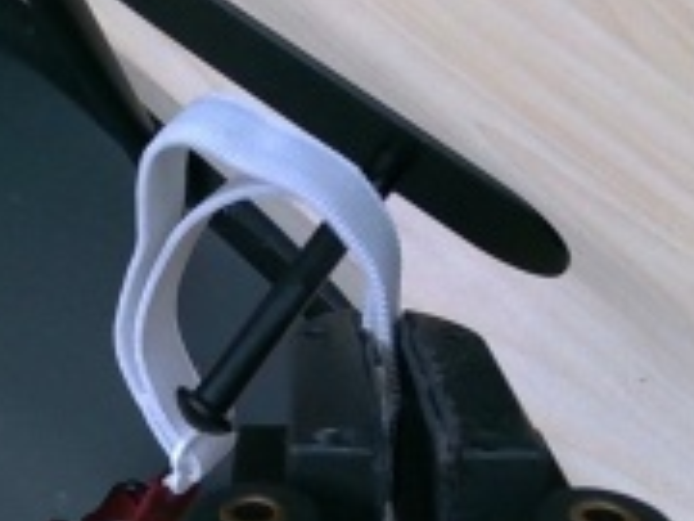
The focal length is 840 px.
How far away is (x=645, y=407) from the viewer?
0.282m

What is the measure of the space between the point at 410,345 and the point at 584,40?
258 millimetres

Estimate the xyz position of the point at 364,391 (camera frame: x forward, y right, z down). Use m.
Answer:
(0.086, 0.002, 0.014)

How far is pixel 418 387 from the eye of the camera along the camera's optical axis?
0.087 metres

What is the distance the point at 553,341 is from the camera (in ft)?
0.949

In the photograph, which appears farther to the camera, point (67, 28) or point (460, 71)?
point (460, 71)

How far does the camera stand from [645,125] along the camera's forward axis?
31.4 cm

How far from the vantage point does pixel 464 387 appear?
8.6cm

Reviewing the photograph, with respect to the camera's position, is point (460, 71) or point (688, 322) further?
point (460, 71)

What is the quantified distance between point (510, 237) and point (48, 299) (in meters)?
0.224

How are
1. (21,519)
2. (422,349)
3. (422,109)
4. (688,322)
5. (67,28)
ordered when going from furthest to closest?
1. (422,109)
2. (688,322)
3. (21,519)
4. (67,28)
5. (422,349)

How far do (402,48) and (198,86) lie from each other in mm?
78

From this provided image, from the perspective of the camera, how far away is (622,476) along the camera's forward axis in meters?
0.275

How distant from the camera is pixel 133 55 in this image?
12.70 inches

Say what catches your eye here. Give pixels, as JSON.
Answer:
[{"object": "end peg", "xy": [260, 337]}, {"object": "strap", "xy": [248, 160]}]

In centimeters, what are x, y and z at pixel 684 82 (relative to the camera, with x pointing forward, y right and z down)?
(31.9, 12.3, -6.5)

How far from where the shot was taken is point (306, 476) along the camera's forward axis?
75 mm

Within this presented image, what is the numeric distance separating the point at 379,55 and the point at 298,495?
269 mm
